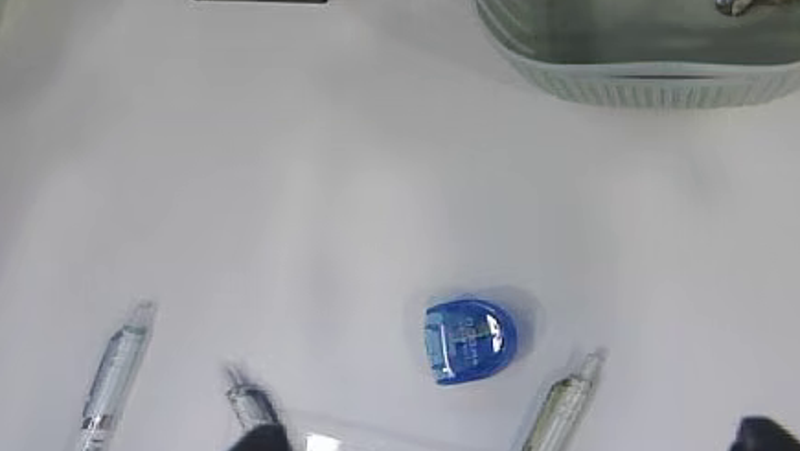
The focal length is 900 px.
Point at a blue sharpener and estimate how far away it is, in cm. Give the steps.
Location: (469, 339)
Endpoints: (425, 341), (521, 341)
Apparent size = 521 - 425 = 96 px
True size: about 4.3 cm
Distance from the camera = focal length * true size / apparent size = 900 * 4.3 / 96 = 40.3 cm
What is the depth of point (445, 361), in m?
0.400
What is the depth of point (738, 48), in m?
0.409
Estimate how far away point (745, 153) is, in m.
0.405
